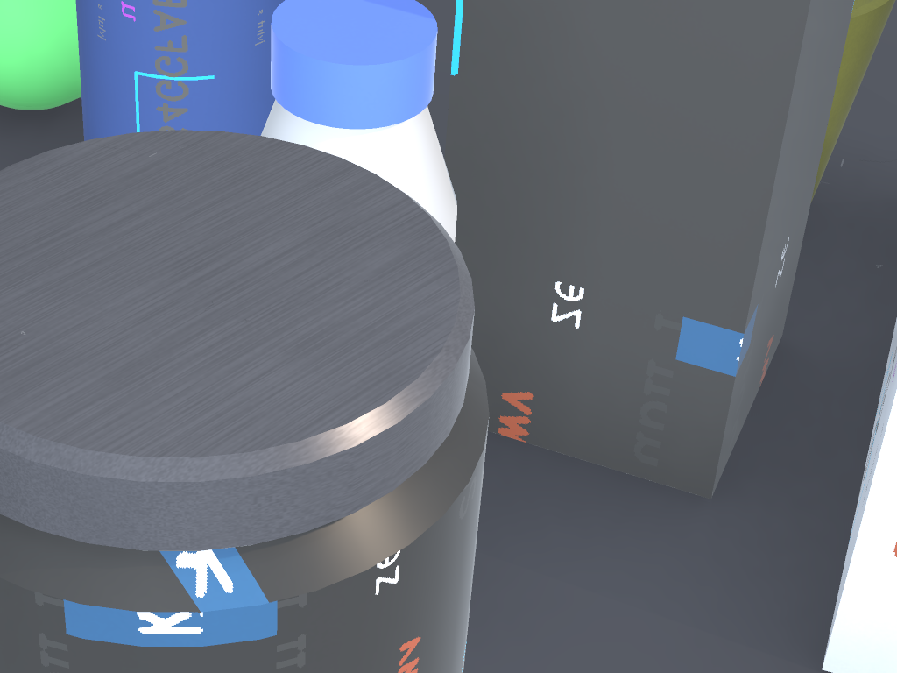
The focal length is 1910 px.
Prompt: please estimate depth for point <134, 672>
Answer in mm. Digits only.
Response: 236

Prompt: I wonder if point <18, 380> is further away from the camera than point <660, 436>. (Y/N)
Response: N

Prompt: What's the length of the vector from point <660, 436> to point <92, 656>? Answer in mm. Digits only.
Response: 218

